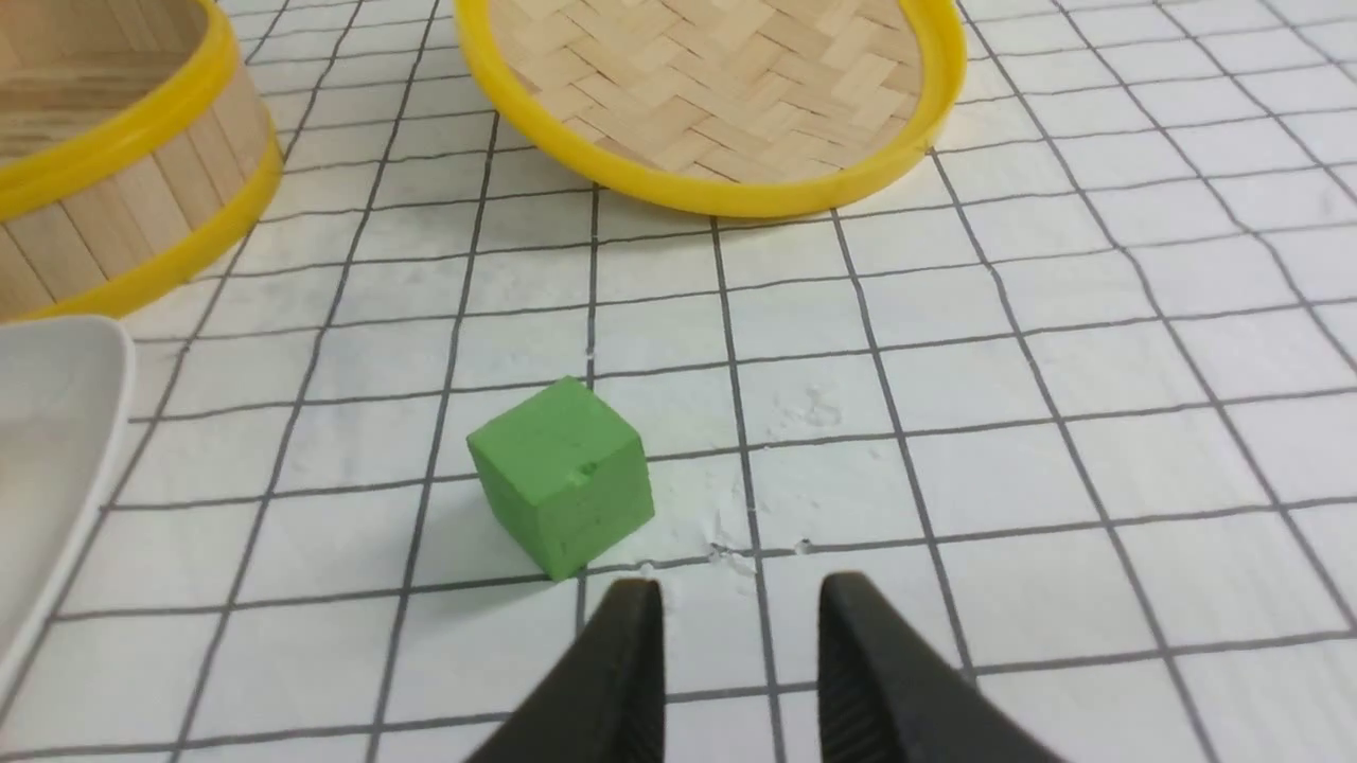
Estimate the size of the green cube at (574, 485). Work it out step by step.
Actual size ≈ 4.6 cm
Opposite edges: (519, 405), (613, 543)
Size in pixels = √((613 - 519)² + (543 - 405)²) = 167 px
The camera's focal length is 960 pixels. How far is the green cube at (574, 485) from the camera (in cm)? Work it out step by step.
Distance = focal length × actual size / size in pixels = 960 × 4.6 / 167 = 26.4 cm
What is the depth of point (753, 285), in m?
0.350
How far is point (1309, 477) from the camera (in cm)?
27.0
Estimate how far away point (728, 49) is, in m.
0.440
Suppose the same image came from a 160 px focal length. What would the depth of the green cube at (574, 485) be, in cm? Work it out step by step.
Distance = focal length × actual size / size in pixels = 160 × 4.6 / 167 = 4.4 cm
